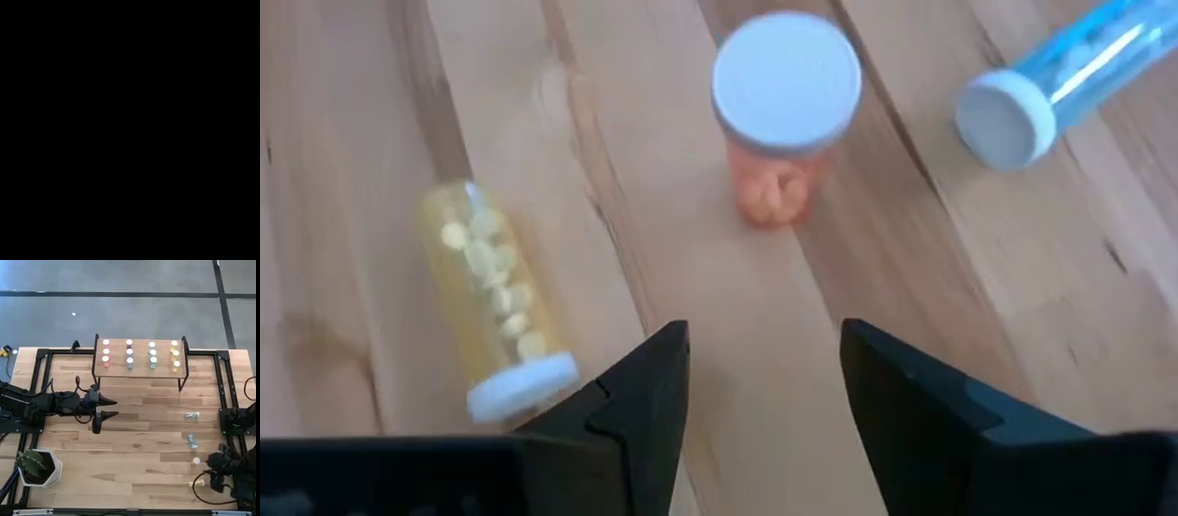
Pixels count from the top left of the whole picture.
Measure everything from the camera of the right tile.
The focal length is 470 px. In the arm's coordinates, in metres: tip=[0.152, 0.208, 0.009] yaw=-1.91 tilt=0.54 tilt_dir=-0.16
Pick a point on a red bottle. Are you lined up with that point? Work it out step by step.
Red bottle: pixel (784, 114)
Going straight down, the gripper lands at: (775, 337)
Error right in the picture ≈ 0.003 m
Error up in the picture ≈ 0.036 m
Picture right, in the arm's axes = (cos(yaw), sin(yaw)) = (cos(-1.91), sin(-1.91)) = (-0.333, -0.943)
Picture up, in the arm's axes = (-sin(yaw), cos(yaw)) = (0.943, -0.333)
Move = error right × picture right + error up × picture up = 0.003 × (-0.333, -0.943) + 0.036 × (0.943, -0.333) = (0.033, -0.015) m
Goal = tip + move = (0.152, 0.208) + (0.033, -0.015) = (0.185, 0.193) m
Length of the move = √(0.033² + (-0.015)²) = 0.036 m
Lined up (within 0.02 m)? 0.036 ≥ 0.02, so no
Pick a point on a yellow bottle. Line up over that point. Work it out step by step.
Yellow bottle: pixel (498, 307)
Going straight down, the gripper lands at: (775, 337)
Error right in the picture ≈ -0.079 m
Error up in the picture ≈ 0.008 m
Picture right, in the arm's axes = (cos(yaw), sin(yaw)) = (cos(-1.91), sin(-1.91)) = (-0.333, -0.943)
Picture up, in the arm's axes = (-sin(yaw), cos(yaw)) = (0.943, -0.333)
Move = error right × picture right + error up × picture up = -0.079 × (-0.333, -0.943) + 0.008 × (0.943, -0.333) = (0.034, 0.072) m
Goal = tip + move = (0.152, 0.208) + (0.034, 0.072) = (0.186, 0.280) m
Length of the move = √(0.034² + 0.072²) = 0.080 m
Lined up before the move (within 0.02 m)? 0.080 ≥ 0.02, so no
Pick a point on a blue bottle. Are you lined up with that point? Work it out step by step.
Blue bottle: pixel (1063, 78)
Going straight down, the gripper lands at: (775, 337)
Error right in the picture ≈ 0.076 m
Error up in the picture ≈ 0.065 m
Picture right, in the arm's axes = (cos(yaw), sin(yaw)) = (cos(-1.91), sin(-1.91)) = (-0.333, -0.943)
Picture up, in the arm's axes = (-sin(yaw), cos(yaw)) = (0.943, -0.333)
Move = error right × picture right + error up × picture up = 0.076 × (-0.333, -0.943) + 0.065 × (0.943, -0.333) = (0.036, -0.093) m
Goal = tip + move = (0.152, 0.208) + (0.036, -0.093) = (0.188, 0.115) m
Length of the move = √(0.036² + (-0.093)²) = 0.100 m
Lined up (within 0.02 m)? 0.100 ≥ 0.02, so no
